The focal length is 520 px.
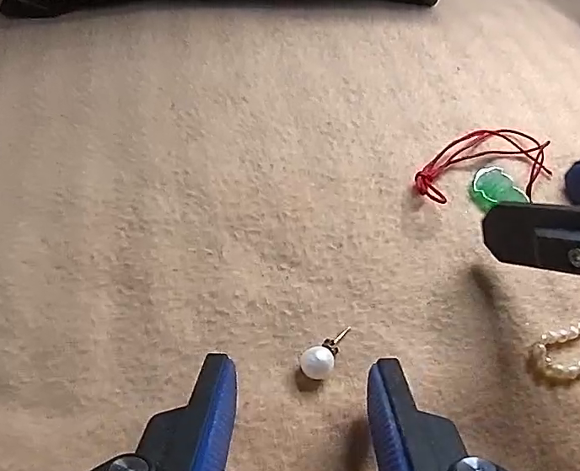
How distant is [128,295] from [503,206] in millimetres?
110

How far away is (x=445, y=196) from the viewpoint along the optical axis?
0.17 m

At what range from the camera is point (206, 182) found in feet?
0.54

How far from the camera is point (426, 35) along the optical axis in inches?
8.96

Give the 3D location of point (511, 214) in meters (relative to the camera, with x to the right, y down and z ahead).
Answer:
(0.063, -0.006, 0.139)

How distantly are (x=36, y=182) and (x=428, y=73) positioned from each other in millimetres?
161

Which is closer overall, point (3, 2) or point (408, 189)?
point (408, 189)

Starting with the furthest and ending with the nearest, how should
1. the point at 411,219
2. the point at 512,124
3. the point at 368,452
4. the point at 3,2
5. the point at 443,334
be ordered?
the point at 3,2 → the point at 512,124 → the point at 411,219 → the point at 443,334 → the point at 368,452

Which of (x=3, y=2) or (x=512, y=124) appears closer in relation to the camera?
(x=512, y=124)

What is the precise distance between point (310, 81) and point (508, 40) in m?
0.12

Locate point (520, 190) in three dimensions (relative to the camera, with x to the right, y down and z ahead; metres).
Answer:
(0.083, -0.016, 0.174)

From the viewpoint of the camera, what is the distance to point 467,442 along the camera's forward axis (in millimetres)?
124

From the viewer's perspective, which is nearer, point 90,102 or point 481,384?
point 481,384

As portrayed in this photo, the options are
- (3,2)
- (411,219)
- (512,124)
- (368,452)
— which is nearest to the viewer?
(368,452)

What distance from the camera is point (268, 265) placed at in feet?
0.49

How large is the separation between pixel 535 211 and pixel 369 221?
0.05 m

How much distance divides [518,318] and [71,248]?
137 mm

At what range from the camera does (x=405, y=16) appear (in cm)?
23.6

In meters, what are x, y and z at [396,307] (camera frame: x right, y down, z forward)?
(0.030, 0.020, 0.146)

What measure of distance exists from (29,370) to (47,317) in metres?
0.02

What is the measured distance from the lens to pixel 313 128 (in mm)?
183

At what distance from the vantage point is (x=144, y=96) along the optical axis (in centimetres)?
18.6

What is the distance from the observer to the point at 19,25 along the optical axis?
20.9 cm
